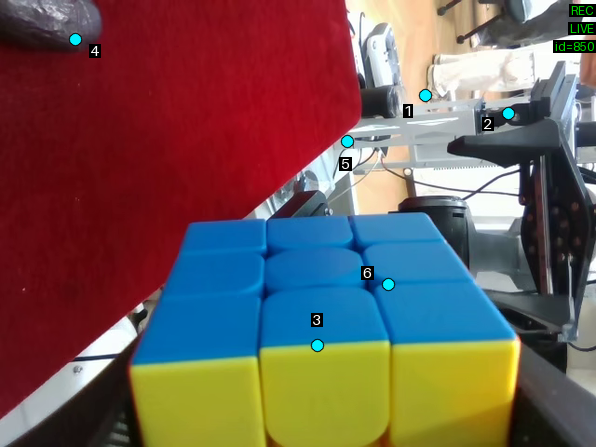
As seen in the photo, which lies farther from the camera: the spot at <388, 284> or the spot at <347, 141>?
The spot at <347, 141>.

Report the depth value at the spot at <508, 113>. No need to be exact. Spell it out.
One hundred twenty-seven centimetres.

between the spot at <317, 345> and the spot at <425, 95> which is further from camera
The spot at <425, 95>.

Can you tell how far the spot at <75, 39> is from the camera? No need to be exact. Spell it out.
Thirty-six centimetres.

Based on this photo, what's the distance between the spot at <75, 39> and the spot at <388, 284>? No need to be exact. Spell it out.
Thirty-four centimetres.

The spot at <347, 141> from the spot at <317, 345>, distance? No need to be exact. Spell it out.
One hundred twenty-eight centimetres.

